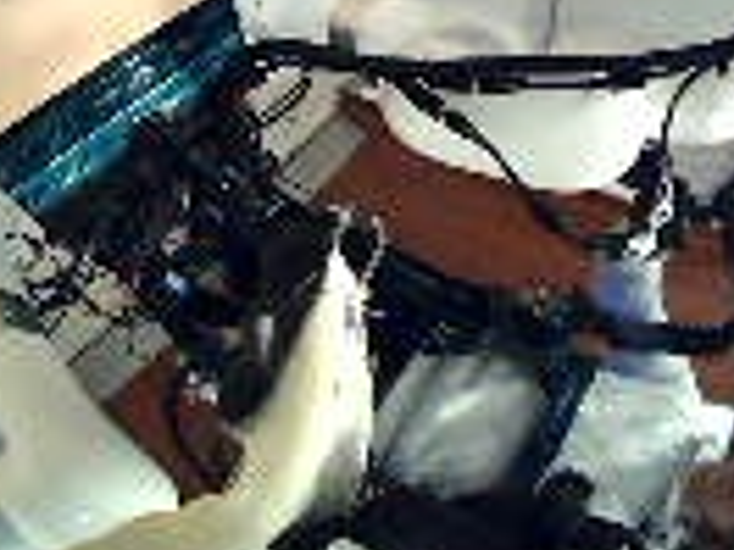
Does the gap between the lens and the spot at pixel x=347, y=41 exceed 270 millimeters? yep
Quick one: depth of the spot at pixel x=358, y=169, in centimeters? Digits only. 186.2
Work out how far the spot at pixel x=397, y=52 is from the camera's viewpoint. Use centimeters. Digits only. 35.7
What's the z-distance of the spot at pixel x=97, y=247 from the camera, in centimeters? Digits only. 53.7
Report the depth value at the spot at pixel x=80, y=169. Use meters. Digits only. 0.419
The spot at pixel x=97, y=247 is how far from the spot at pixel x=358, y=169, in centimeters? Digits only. 143.3
